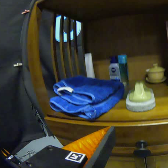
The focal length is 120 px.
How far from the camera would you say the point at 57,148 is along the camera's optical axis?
0.09m

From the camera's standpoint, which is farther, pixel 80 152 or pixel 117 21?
pixel 117 21

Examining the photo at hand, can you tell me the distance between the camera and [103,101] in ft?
0.98

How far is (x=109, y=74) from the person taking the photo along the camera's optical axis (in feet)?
1.75

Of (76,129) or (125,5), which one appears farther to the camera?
(125,5)

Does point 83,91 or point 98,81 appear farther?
point 98,81

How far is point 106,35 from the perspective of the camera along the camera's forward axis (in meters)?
0.53

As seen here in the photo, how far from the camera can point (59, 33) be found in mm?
419

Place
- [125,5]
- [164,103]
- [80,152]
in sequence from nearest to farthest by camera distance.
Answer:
[80,152] → [164,103] → [125,5]

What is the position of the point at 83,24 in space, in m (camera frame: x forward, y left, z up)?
(0.556, 0.037, 0.341)

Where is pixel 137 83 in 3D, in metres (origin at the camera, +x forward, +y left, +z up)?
(0.278, -0.135, 0.000)

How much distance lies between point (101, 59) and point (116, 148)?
46.0cm

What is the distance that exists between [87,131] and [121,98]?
160mm

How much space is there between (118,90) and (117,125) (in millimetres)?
151

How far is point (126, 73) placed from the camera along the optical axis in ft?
1.54

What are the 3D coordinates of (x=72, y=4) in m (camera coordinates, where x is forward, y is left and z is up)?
(0.322, 0.082, 0.292)

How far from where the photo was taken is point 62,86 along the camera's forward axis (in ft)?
1.20

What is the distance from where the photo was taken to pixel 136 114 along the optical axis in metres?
0.24

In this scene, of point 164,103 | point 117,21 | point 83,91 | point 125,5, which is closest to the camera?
point 164,103

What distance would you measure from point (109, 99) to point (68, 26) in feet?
1.21

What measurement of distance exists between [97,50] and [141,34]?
0.23m

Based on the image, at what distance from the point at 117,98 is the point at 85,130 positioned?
14.1cm

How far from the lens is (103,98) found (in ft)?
0.98
